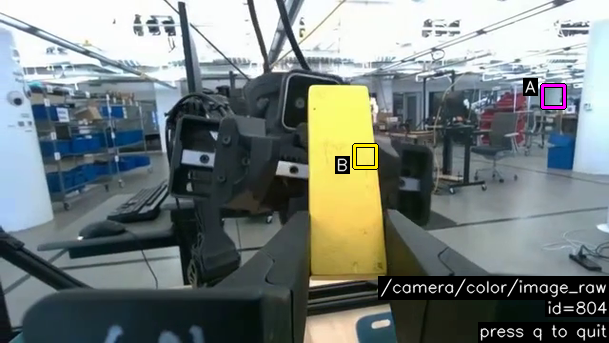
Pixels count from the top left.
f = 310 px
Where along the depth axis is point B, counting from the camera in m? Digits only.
0.12
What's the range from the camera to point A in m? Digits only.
5.02
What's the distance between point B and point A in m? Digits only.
6.48
